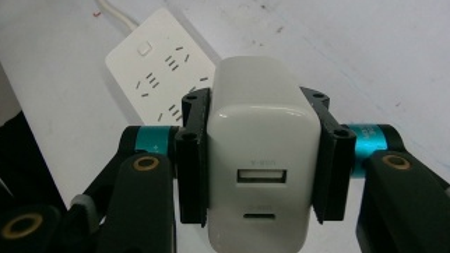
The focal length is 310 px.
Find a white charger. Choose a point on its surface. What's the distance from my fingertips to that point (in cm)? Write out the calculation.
Where the fingertips would meet: pixel (244, 112), depth: about 11.2 cm
White charger: pixel (262, 143), depth: about 7.8 cm
Ahead = object depth - fingertip depth = 7.8 - 11.2 = -3.4 cm
Right of the fingertips: about 0.2 cm
Down from the fingertips: about 0.6 cm
Straight-line distance = sqrt(ahead^2 + right^2 + down^2) = sqrt((-3.4)^2 + 0.2^2 + 0.6^2) = 3.5 cm
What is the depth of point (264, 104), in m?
0.077
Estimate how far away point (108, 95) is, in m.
0.339
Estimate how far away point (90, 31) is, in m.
0.370
